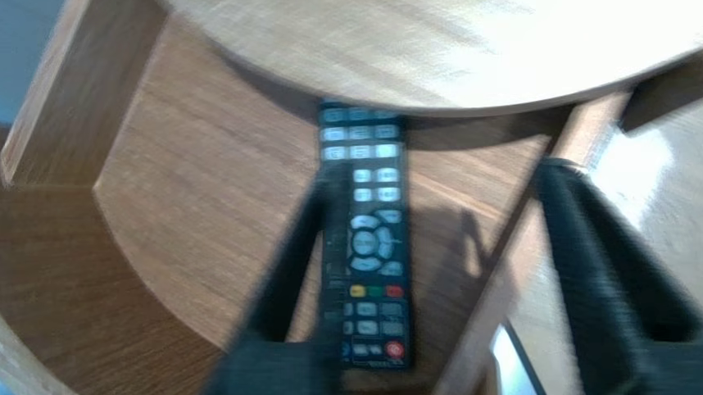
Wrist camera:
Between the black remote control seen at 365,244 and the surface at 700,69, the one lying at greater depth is the black remote control seen at 365,244.
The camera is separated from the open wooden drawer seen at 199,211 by 349 mm.
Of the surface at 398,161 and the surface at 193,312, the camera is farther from the surface at 193,312.
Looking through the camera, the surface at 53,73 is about 291 mm away.
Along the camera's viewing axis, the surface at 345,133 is 310 mm out.
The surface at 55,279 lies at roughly 300 mm from the camera.
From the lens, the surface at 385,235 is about 304 mm away.
